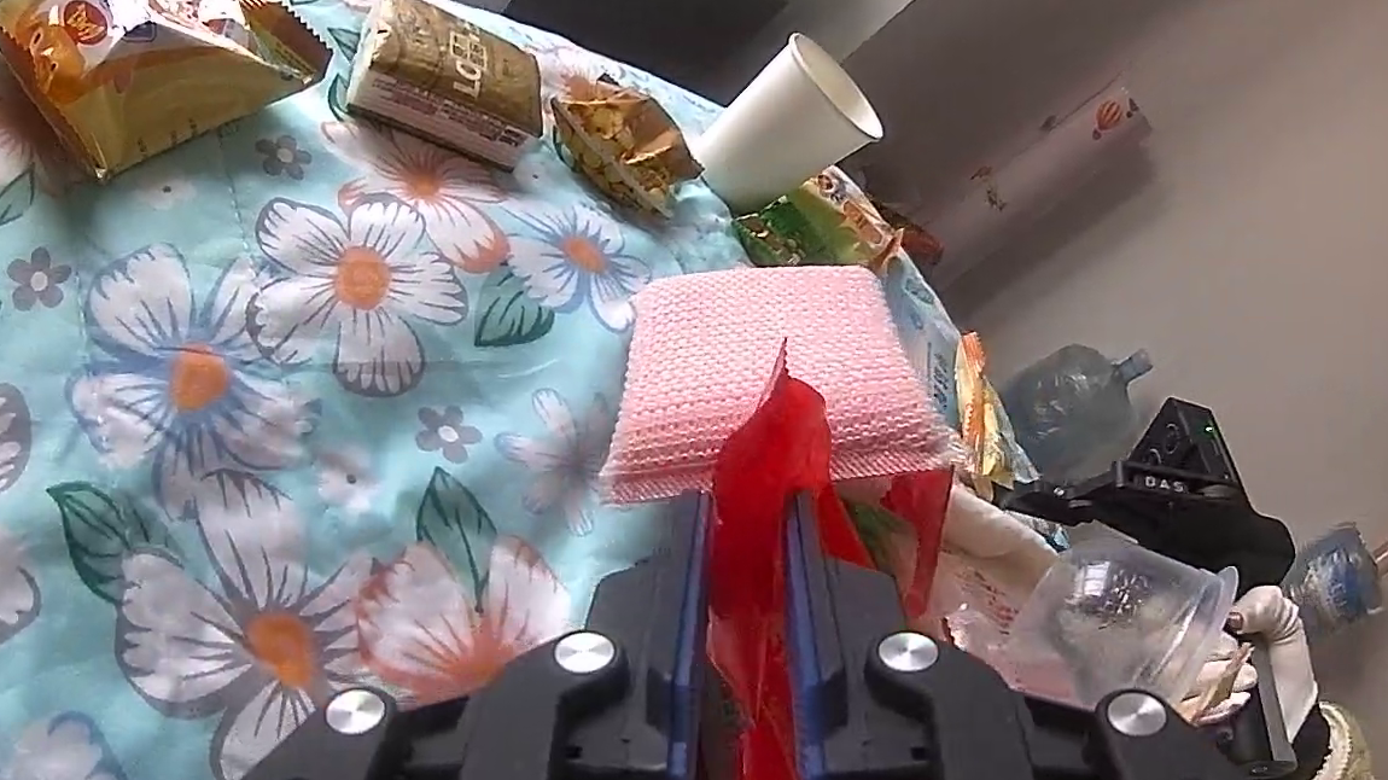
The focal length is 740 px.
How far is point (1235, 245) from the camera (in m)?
1.566
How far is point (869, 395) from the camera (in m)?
0.194
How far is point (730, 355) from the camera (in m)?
0.204
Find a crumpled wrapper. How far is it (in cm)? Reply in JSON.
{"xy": [619, 144], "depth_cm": 30.1}
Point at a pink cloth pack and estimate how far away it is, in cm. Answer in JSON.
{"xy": [739, 354], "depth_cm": 20.4}
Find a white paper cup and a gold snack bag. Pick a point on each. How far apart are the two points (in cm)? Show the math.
White paper cup: at (794, 120), depth ≈ 36.5 cm
Gold snack bag: at (143, 59), depth ≈ 13.9 cm
Difference across the image ≈ 18.9 cm
Depth difference = 36.5 − 13.9 = 22.6 cm
Distance = √(difference across the image² + depth difference²) = √(18.9² + 22.6²) = 29.5 cm
